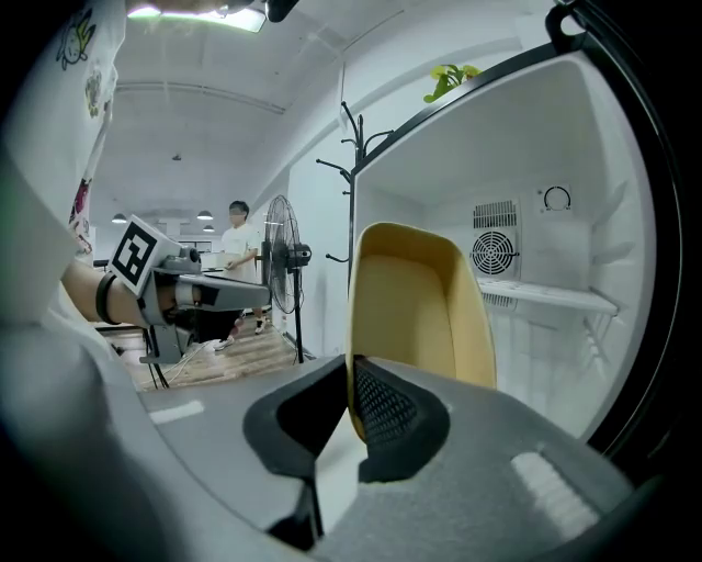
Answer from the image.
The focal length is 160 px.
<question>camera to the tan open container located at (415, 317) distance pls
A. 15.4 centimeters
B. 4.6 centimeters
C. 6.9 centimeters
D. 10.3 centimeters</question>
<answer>A</answer>
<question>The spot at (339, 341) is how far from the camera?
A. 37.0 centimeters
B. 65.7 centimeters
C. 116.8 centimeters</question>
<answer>C</answer>
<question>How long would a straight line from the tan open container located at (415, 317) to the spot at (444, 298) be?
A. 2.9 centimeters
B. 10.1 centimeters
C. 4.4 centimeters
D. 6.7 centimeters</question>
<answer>C</answer>
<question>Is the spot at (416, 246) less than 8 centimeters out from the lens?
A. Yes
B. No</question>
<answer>B</answer>
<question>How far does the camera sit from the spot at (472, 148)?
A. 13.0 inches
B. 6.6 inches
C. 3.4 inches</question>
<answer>B</answer>
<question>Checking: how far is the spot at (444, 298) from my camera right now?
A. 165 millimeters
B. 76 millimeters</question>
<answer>A</answer>
